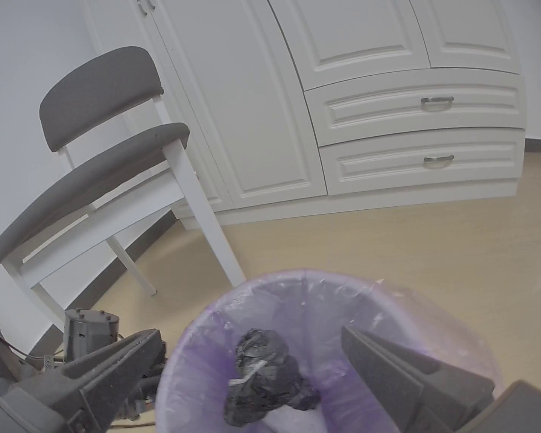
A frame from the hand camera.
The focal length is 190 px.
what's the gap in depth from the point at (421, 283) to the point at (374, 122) About 15.6 cm
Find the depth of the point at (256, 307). About 21.1 cm
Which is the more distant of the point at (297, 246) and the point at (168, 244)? The point at (168, 244)
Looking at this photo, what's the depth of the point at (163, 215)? About 115.9 cm
